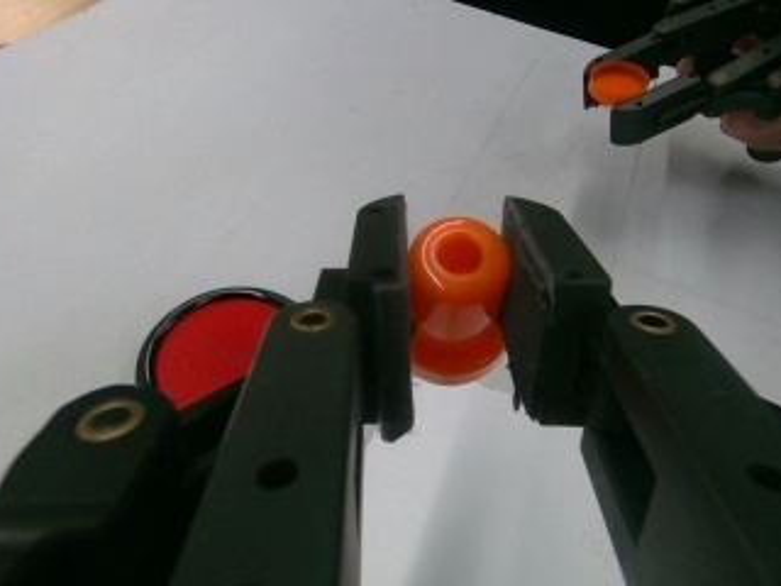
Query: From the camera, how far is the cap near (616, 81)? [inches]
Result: Looks like 9.8 in.
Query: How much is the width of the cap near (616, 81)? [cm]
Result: Something like 2.7 cm.
